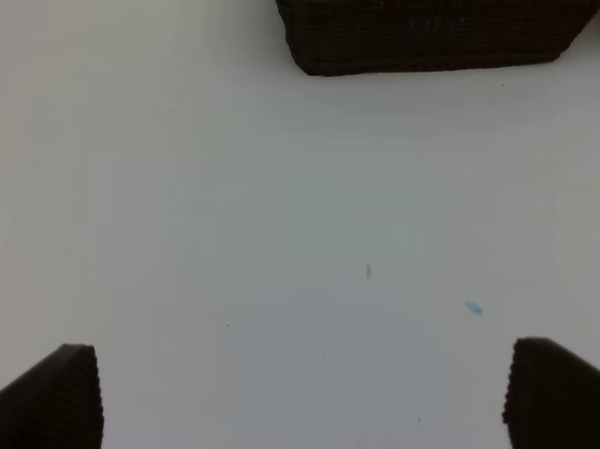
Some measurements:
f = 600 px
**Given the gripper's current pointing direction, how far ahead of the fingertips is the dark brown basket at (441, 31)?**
0.419 metres

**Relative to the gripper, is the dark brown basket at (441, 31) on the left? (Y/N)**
N

